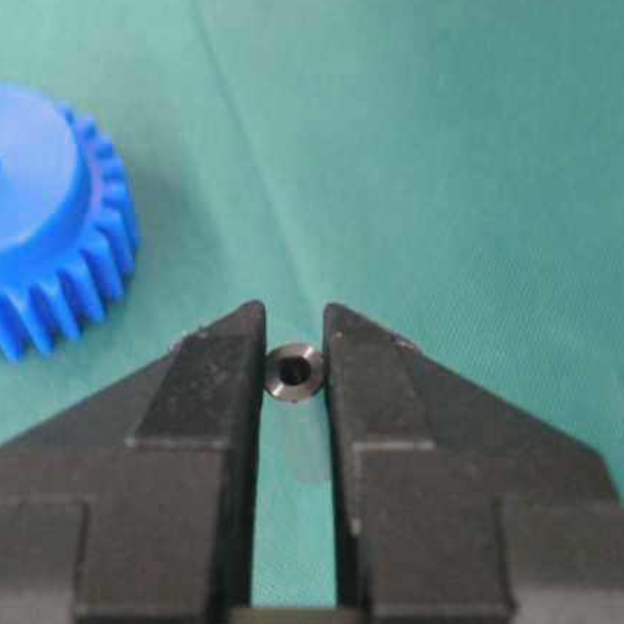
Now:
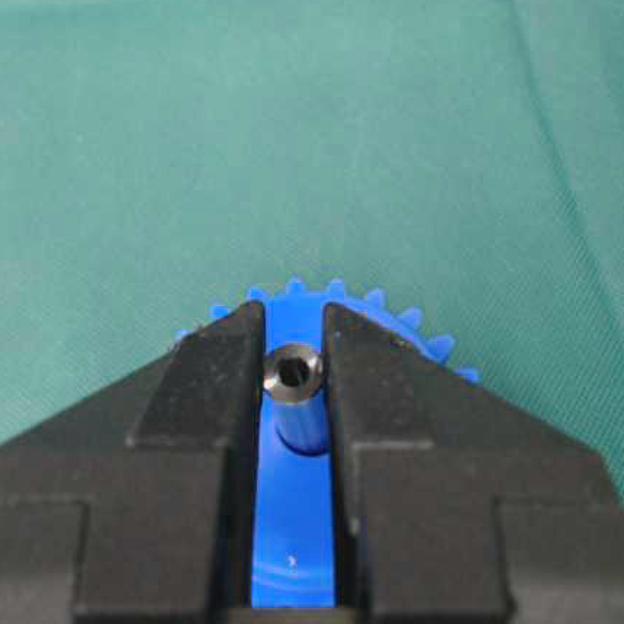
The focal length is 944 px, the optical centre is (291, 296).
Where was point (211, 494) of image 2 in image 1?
on the gripper
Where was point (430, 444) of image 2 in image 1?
on the gripper
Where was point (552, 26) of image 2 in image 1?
out of view
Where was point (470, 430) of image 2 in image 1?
on the gripper
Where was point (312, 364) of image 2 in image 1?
moved
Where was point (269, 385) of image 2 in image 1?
moved
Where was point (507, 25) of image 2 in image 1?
out of view
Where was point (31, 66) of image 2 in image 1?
out of view
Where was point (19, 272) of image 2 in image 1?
out of view
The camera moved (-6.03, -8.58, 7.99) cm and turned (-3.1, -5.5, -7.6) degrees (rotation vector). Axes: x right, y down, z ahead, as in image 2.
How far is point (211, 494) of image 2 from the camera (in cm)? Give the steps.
Match in image 1: it moves with the camera, so can't triangulate
Estimated depth ≈ 9.0 cm
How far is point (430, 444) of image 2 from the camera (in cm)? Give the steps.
Match in image 1: it moves with the camera, so can't triangulate
Estimated depth ≈ 9.7 cm
